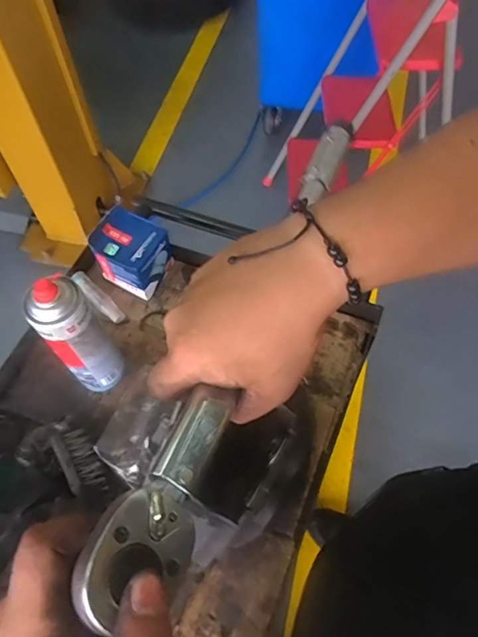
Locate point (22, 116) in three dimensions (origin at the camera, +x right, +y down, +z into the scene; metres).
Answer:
(-0.619, -0.577, 1.442)

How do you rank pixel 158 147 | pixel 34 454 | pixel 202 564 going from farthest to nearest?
1. pixel 158 147
2. pixel 34 454
3. pixel 202 564

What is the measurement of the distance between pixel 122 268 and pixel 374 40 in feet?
3.581

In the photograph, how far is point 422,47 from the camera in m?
1.162

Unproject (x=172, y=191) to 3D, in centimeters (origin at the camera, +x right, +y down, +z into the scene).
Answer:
(-29.2, -55.6, 220.6)

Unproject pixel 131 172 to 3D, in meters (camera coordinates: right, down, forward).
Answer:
(-0.434, -0.588, 2.029)

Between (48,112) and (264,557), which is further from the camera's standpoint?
(48,112)

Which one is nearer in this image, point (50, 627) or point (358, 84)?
point (50, 627)

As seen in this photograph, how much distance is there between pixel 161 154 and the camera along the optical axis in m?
2.208

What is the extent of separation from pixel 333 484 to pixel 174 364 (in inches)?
49.15

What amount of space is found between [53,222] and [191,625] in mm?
1538

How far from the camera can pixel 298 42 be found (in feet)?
6.107

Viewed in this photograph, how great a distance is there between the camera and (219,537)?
1.841 feet

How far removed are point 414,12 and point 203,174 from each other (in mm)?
1075

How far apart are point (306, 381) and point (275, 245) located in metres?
0.438

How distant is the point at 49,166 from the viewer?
1585 mm

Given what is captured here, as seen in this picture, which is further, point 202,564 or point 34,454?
point 34,454

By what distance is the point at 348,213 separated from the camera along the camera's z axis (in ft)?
0.893

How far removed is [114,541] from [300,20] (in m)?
1.980

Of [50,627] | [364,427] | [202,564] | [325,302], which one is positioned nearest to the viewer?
[50,627]

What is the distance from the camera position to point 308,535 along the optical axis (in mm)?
1323

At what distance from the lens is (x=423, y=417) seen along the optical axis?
1452 mm

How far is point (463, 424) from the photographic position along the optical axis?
1419 mm
